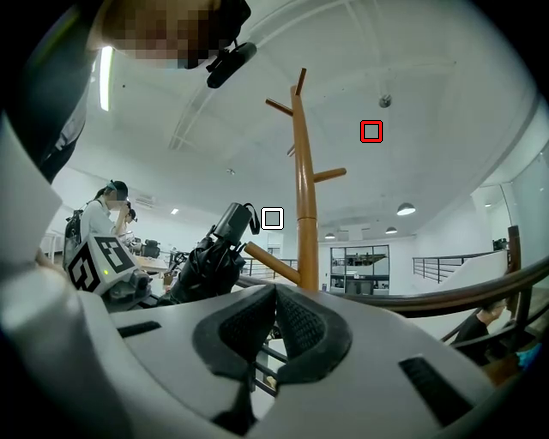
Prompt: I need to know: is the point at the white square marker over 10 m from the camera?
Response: No.

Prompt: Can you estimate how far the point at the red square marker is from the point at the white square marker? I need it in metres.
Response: 4.52 m.

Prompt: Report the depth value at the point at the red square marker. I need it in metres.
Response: 1.95 m.

